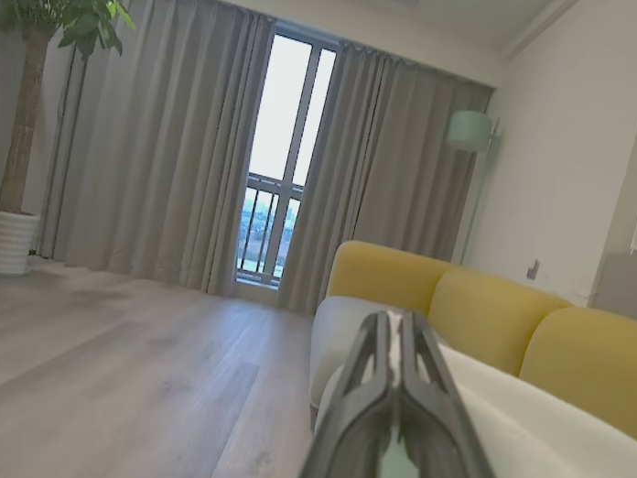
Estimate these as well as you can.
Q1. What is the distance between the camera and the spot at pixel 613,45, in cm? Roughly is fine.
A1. Somewhere near 187 cm.

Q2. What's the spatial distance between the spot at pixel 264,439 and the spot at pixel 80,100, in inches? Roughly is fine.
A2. About 115 in.

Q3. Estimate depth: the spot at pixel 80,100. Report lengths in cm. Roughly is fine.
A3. Around 344 cm.

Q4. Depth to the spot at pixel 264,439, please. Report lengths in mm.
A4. It's about 1447 mm away.

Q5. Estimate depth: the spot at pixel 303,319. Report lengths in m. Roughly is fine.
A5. It's roughly 3.23 m from the lens.

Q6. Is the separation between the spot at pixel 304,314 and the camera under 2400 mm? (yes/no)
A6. No

